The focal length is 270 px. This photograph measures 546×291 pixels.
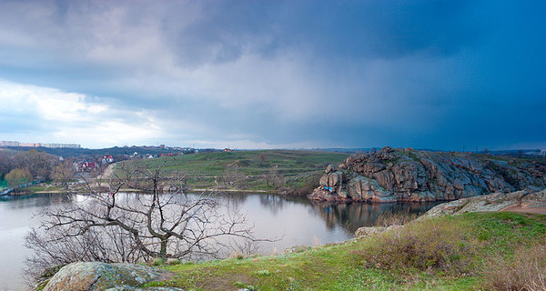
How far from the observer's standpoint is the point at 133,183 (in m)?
13.1

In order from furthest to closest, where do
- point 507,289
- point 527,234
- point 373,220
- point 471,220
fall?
point 373,220 → point 471,220 → point 527,234 → point 507,289

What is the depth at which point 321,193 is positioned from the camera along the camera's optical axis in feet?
215

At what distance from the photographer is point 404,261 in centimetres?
921

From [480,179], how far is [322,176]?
41318 millimetres

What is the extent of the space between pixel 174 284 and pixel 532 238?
1406 centimetres

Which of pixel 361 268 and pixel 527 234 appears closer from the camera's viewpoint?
pixel 361 268

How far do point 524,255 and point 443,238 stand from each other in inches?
96.9

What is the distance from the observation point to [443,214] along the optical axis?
1950 cm

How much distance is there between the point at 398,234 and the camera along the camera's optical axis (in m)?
9.75

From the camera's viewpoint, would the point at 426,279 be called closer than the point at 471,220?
Yes

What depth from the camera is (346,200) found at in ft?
207

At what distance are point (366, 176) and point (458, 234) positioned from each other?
2391 inches

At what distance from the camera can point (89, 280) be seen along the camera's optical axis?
17.3ft

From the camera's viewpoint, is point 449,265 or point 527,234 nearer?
point 449,265

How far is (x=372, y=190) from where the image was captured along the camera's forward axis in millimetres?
64125

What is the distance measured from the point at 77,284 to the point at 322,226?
3630 centimetres

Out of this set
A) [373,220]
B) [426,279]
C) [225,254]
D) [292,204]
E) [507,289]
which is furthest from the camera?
[292,204]

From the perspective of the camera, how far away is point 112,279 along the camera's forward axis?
18.0 feet

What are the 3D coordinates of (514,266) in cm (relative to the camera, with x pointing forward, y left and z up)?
(726, -660, -332)

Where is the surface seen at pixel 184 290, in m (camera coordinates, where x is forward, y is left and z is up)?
(5.73, 1.91, -3.13)

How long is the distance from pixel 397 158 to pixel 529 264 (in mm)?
71732

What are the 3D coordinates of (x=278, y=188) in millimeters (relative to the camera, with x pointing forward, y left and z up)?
(75125, -1671, -12213)
